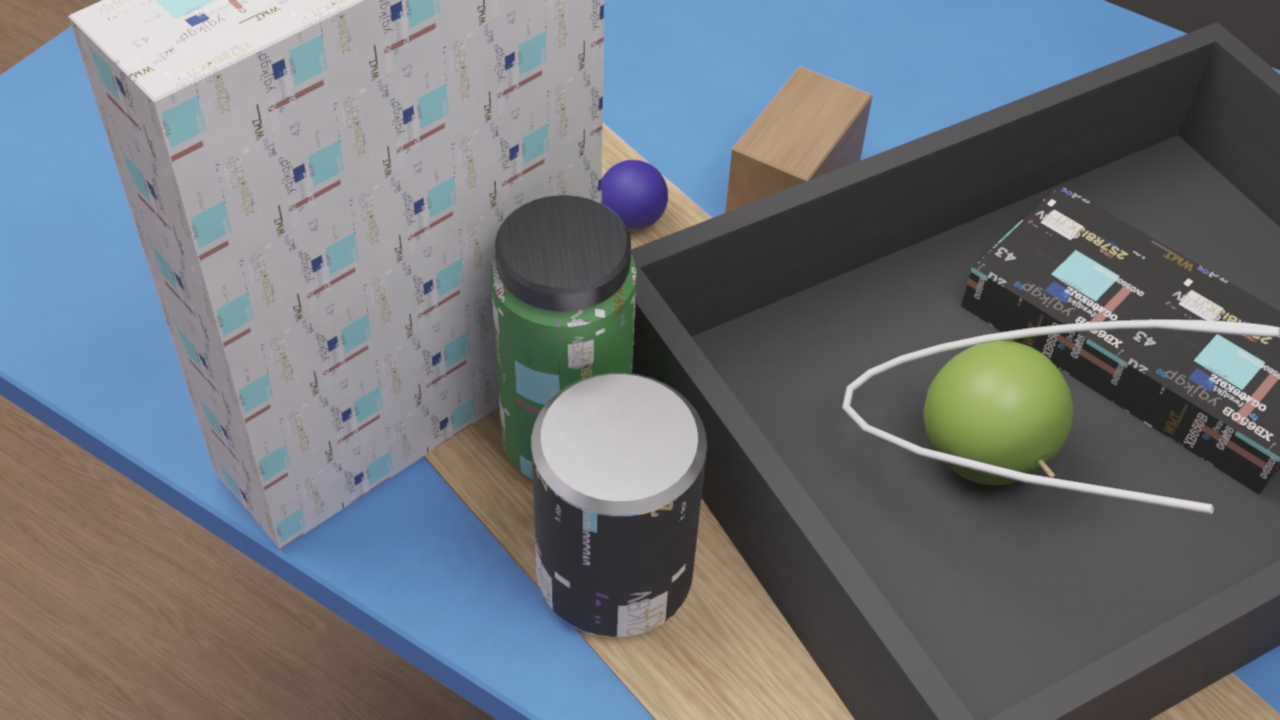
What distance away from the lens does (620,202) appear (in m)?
0.85

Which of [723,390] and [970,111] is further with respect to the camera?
[970,111]

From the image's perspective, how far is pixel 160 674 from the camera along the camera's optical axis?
55.11 inches

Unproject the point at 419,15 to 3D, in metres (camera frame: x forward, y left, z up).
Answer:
(0.582, 0.083, 0.129)

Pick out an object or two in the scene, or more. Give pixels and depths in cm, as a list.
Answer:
- ball [635,193]: 84.9 cm
- jar [558,307]: 66.0 cm

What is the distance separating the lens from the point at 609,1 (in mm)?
1012

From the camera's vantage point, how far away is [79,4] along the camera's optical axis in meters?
1.99

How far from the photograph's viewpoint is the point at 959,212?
2.869 feet

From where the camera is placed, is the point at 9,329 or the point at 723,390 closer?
the point at 723,390

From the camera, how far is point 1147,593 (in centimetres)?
73.6

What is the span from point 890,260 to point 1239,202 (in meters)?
0.21

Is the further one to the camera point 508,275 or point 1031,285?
point 1031,285

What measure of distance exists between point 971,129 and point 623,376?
0.28 metres

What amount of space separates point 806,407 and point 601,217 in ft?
0.59

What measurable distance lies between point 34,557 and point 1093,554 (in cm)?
107.7

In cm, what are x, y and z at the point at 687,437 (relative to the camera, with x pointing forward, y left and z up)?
(65.3, -2.0, -3.3)

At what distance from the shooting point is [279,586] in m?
1.46

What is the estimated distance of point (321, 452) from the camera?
28.09 inches
